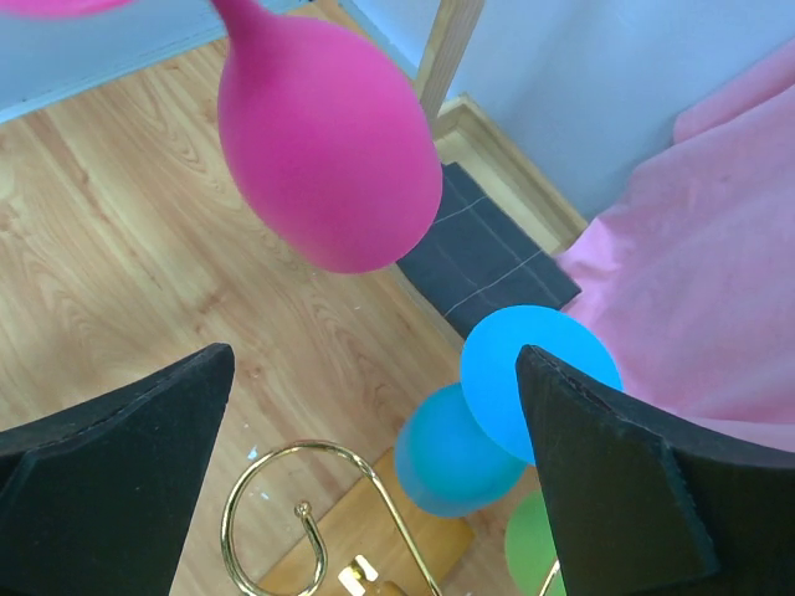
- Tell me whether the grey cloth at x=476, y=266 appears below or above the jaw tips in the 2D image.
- above
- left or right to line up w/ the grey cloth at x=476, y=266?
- right
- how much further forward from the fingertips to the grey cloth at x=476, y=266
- 12.0 inches
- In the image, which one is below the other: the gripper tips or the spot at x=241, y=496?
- the spot at x=241, y=496
